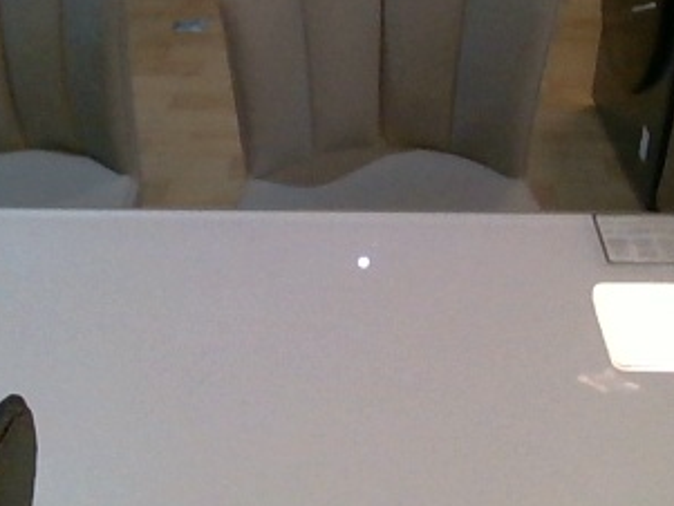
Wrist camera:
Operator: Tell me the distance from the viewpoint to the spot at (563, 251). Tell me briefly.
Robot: Approximately 0.764 m.
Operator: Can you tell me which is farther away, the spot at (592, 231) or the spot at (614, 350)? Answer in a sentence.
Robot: The spot at (592, 231) is the farther one.
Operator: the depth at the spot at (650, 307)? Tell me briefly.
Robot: 0.697 m, roughly.
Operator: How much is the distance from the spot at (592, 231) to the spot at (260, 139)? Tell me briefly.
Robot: Looks like 0.599 m.
